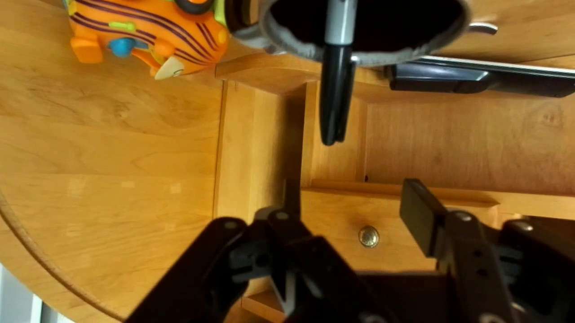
- Does the small drawer @ 341,222 fall at a range of less than 20in from the camera?
A. No
B. Yes
- B
- Now find how far the small drawer @ 341,222 is from the orange toy @ 152,34.
A. 38.4in
B. 9.8in
C. 19.4in
- B
- The marker @ 336,82 — depth?
A. 10.4in
B. 5.5in
- B
- which is deeper the spot at pixel 201,20 or the spot at pixel 509,30
A. the spot at pixel 509,30
B. the spot at pixel 201,20
- A
- How much extra depth does the spot at pixel 61,15 have over the orange toy @ 152,34?
A. 0.7in
B. 3.1in
C. 1.5in
- B
- For my depth test, please say which of the spot at pixel 470,264 and the spot at pixel 230,154 is the farther object.
A. the spot at pixel 230,154
B. the spot at pixel 470,264
- A
